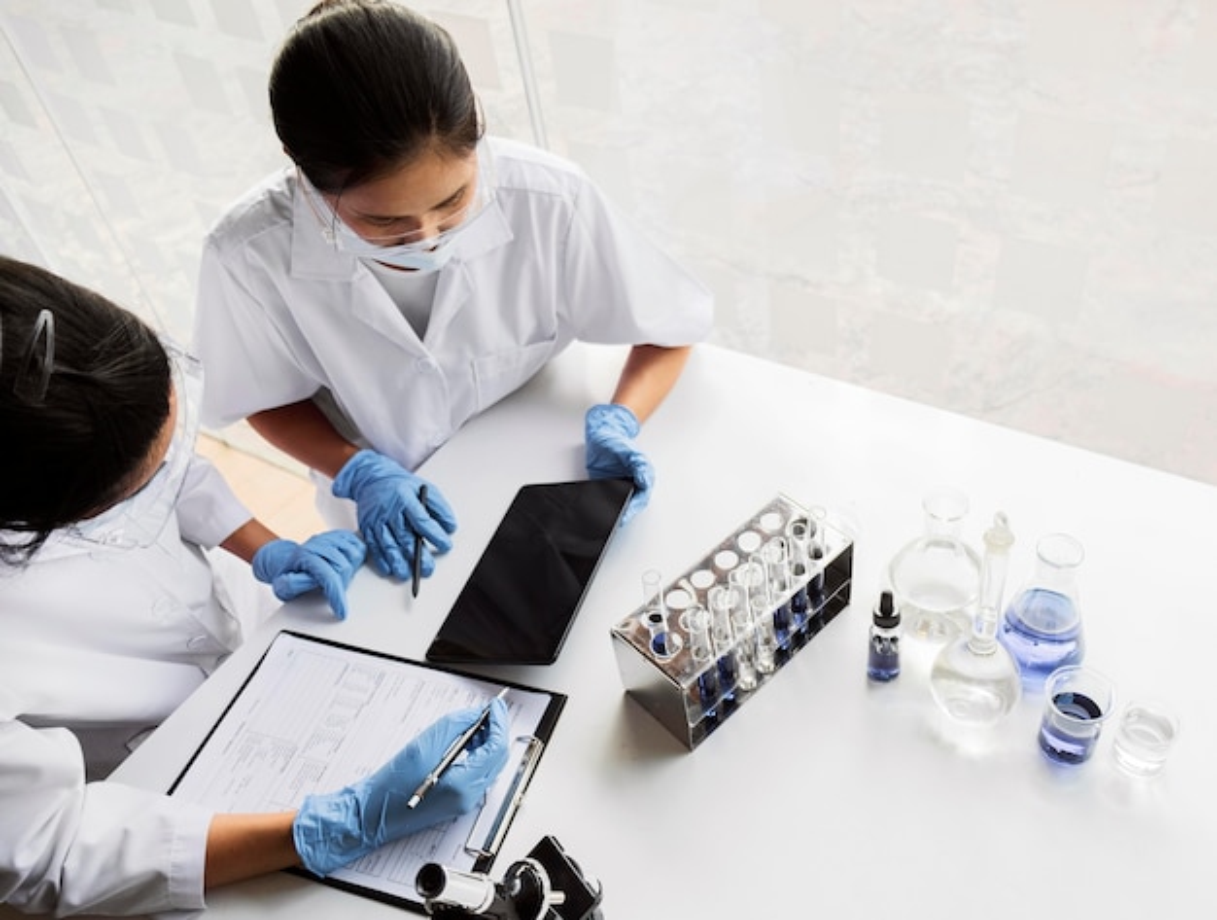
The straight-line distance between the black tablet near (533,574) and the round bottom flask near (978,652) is 0.45 metres.
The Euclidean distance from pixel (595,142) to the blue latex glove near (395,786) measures 1.08 metres.
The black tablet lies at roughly 1.42 metres from the camera.
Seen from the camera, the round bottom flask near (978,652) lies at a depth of 1.24 metres.
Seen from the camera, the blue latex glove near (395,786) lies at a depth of 1.24 metres.
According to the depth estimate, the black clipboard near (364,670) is 1.39 metres from the camera.
